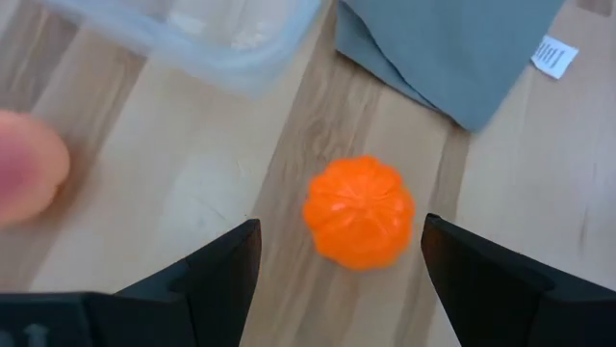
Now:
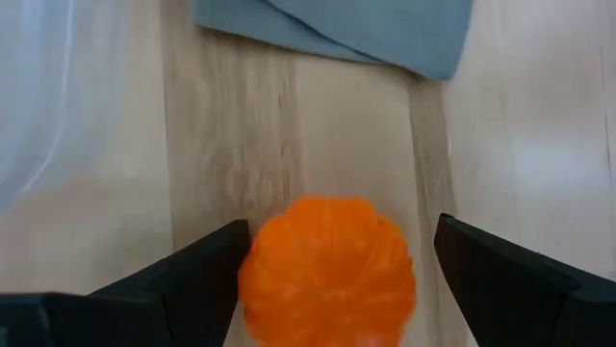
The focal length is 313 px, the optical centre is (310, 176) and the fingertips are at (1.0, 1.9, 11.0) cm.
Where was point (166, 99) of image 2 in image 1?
[301, 83]
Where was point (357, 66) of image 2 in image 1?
[420, 107]
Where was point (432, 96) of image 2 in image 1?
[462, 141]
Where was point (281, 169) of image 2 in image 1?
[350, 146]
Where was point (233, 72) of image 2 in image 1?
[344, 82]
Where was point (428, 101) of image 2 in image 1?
[459, 142]
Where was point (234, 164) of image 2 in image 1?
[324, 132]
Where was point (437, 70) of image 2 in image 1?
[470, 124]
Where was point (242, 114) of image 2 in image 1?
[340, 106]
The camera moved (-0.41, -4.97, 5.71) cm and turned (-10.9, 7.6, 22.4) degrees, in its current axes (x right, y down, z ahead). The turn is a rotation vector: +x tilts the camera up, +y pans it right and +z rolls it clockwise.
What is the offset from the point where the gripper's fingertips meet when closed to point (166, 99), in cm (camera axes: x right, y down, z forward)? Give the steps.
In image 1: (301, 83)
Lens distortion: small
Without the rotation = (301, 83) rotated by (10.9, -7.6, -22.4) degrees = (207, 33)
Disparity in y = 33 - 99 = -66 px
Pixels from centre = 33 - 176 = -143 px
Depth = (focal length · move down - pixels from centre · move ahead) / disparity = (313 · (-4.97) - (-143) · 5.71) / (-66) = (-1555.61 - (-816.53)) / (-66) = -739.08 / (-66) = 11.2 cm
Right of the camera = (x - centre x) · depth / focal length = (166 - 310) · 11.2 / 313 = -5.2 cm
Down from the camera = (y - centre y) · depth / focal length = (99 - 176) · 11.2 / 313 = -2.8 cm
Offset = (right, down, depth) - fingertips = (-5.2, -2.8, 11.2) - (1.0, 1.9, 11.0) = (-6.2, -4.7, 0.2) cm
Between the fingers? no
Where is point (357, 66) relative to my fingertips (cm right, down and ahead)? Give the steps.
In image 1: (420, 107)
Lens distortion: small
Without the rotation = (420, 107) rotated by (10.9, -7.6, -22.4) degrees = (335, 14)
Disparity in y = 14 - 66 = -52 px
Pixels from centre = 14 - 176 = -162 px
Depth = (focal length · move down - pixels from centre · move ahead) / disparity = (313 · (-4.97) - (-162) · 5.71) / (-52) = (-1555.61 - (-925.02)) / (-52) = -630.59 / (-52) = 12.1 cm
Right of the camera = (x - centre x) · depth / focal length = (357 - 310) · 12.1 / 313 = 1.8 cm
Down from the camera = (y - centre y) · depth / focal length = (66 - 176) · 12.1 / 313 = -4.3 cm
Offset = (right, down, depth) - fingertips = (1.8, -4.3, 12.1) - (1.0, 1.9, 11.0) = (0.8, -6.2, 1.1) cm
Between the fingers? no
